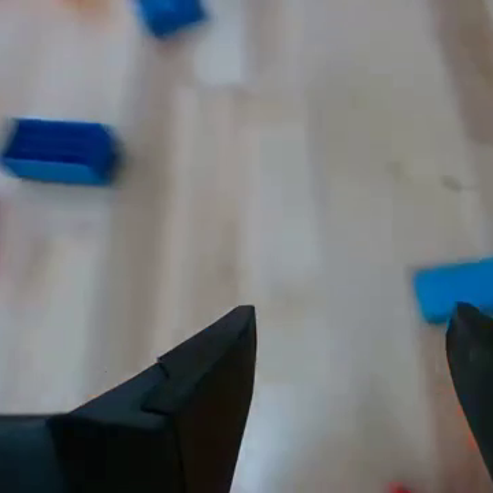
In camera coordinates, the blue-topped block at (55,151) has a depth of 0.261 metres.
Measured end to end, the blue-topped block at (55,151) is approximately 0.068 metres.
The width across the blue-topped block at (55,151) works out to 0.037 metres.
